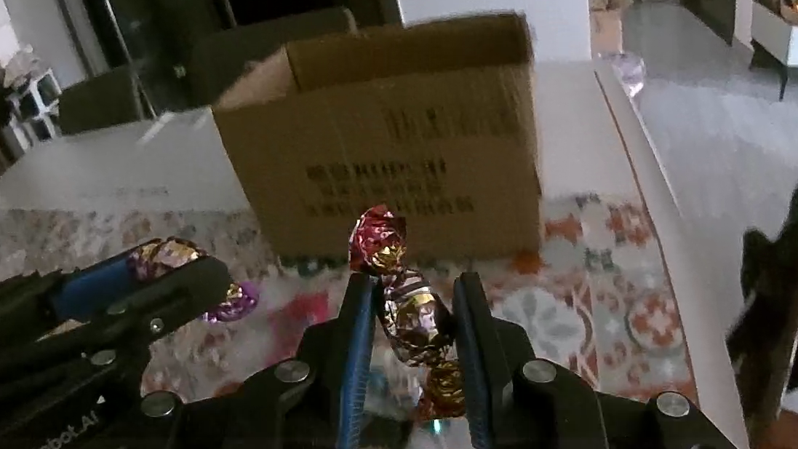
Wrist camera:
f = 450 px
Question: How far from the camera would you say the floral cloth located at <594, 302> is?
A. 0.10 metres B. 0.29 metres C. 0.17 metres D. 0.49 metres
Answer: B.

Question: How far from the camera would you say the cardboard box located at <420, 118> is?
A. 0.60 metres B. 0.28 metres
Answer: B.

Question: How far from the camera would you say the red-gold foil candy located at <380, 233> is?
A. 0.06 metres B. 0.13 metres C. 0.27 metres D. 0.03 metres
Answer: B.

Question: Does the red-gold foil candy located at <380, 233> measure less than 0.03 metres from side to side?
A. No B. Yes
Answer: B.

